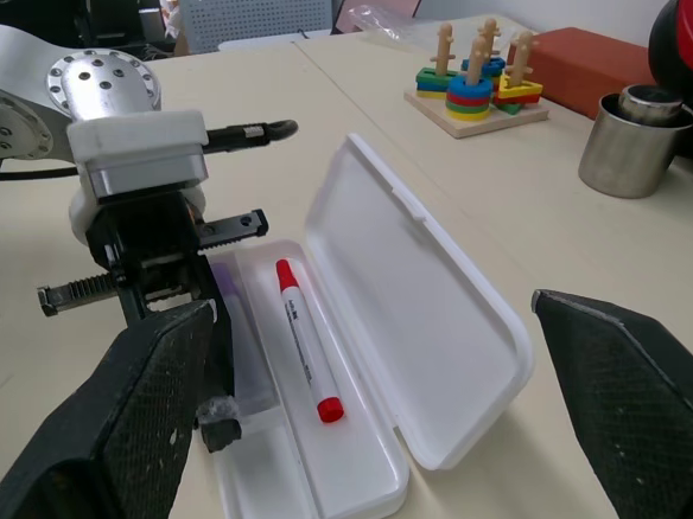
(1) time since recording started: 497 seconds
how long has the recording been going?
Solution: 497 seconds
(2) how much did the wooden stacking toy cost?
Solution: i can't tell the price of the toy from a photo.
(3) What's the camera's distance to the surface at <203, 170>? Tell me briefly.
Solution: About 21.0 centimeters from the camera.
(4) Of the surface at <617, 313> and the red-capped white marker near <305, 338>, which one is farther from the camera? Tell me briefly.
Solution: The red-capped white marker near <305, 338>, I'd say.
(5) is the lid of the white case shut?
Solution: no, it's open.
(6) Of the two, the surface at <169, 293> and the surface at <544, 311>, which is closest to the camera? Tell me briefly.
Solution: The surface at <544, 311>, I think.
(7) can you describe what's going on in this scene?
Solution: a robot arm with a black gripper is reaching over an open white plastic case on a pale tabletop, with a red and white marker lying inside the case. farther back there's a colorful wooden stacking toy, a reddish-brown box and a metal cup. dark gripper fingers also show at the left and right edges of the view.
